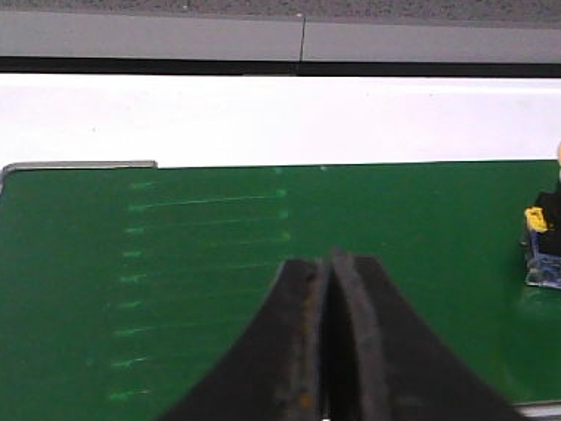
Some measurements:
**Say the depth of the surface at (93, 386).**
30.6 cm.

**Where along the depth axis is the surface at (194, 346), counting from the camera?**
32.1 cm.

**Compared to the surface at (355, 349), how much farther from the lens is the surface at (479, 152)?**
43.3 cm.

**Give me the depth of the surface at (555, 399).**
30.9 cm.

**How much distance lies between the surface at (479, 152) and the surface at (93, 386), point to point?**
33.0 cm.

